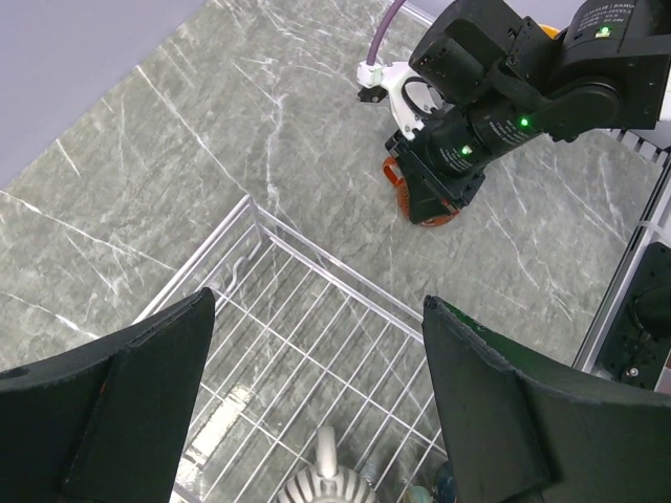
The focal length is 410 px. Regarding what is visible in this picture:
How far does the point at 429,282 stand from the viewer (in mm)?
515

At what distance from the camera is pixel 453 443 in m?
0.11

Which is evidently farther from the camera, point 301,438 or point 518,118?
point 301,438

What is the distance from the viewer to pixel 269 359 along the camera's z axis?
0.47 m

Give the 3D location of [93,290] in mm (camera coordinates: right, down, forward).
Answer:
(-283, 43, 479)

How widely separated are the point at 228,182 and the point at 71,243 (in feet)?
0.66

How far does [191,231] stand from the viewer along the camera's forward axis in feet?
1.67

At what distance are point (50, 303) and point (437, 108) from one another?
1.566 feet

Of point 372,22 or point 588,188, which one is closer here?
point 588,188

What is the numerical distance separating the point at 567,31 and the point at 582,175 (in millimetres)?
361

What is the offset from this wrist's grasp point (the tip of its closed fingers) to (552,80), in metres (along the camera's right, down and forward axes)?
(0.154, -0.136, 0.127)

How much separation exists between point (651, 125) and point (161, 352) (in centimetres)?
31.3

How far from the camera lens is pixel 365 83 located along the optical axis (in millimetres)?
386

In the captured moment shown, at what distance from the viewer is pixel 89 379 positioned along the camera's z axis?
7.5 centimetres

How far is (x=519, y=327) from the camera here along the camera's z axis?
0.51 metres

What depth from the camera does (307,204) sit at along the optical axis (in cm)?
53.3

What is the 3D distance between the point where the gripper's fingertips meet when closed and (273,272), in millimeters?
360

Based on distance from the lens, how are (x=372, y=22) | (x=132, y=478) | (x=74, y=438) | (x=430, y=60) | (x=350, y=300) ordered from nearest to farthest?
(x=74, y=438)
(x=132, y=478)
(x=430, y=60)
(x=350, y=300)
(x=372, y=22)

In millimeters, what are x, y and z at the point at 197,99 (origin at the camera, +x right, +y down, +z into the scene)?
(-189, -215, 566)

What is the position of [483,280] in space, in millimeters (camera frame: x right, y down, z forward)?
(191, 33, 521)

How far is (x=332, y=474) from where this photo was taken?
34.4 centimetres

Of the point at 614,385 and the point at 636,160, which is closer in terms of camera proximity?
the point at 614,385

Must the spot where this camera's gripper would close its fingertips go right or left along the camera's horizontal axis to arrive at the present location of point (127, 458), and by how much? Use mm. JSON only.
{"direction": "left", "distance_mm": 39}

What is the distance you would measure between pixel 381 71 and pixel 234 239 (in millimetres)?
262

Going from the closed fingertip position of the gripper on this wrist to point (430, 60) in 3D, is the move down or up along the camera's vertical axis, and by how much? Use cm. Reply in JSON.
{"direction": "up", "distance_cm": 16.1}

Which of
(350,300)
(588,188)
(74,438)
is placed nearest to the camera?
(74,438)

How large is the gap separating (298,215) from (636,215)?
472 mm
